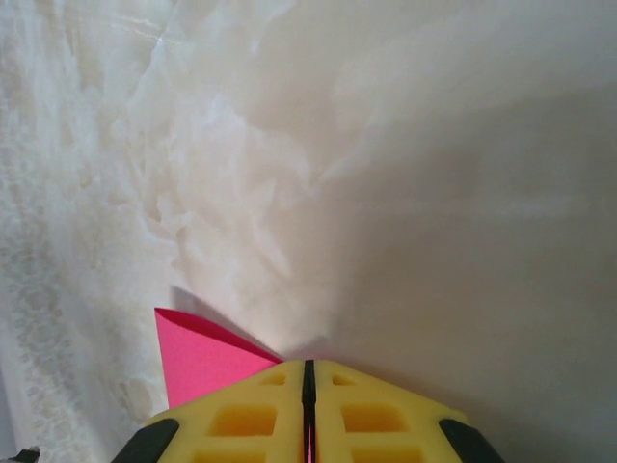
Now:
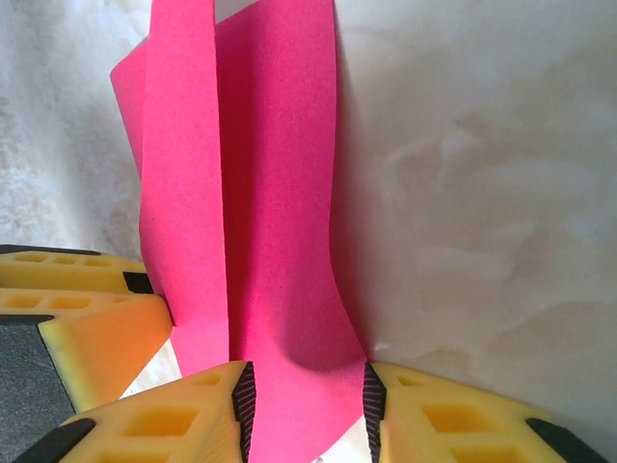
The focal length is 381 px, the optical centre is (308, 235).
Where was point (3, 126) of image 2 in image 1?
[38, 232]
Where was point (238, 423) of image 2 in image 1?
on the gripper
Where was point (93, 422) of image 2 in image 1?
on the gripper
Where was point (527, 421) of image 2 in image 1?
on the gripper
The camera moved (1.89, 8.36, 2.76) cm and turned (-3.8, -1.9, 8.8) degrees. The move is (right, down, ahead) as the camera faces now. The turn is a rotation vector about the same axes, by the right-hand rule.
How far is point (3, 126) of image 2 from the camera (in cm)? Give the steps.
Match in image 1: (38, 232)
Lens distortion: small
Without the rotation = (38, 232) rotated by (3.8, 1.9, -8.8) degrees = (57, 247)
Disparity in y = 247 − 126 = 121 px
Pixels from centre = 247 − 235 = 12 px
Depth = (focal length × move down − pixels from centre × move ahead) / disparity = (381 × 8.36 − 12 × 2.76) / 121 = (3185.16 − 33.12) / 121 = 3152.04 / 121 = 26.0 cm
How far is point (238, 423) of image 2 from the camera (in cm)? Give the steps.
Match in image 1: it moves with the camera, so can't triangulate
Depth by eye ≈ 8.4 cm
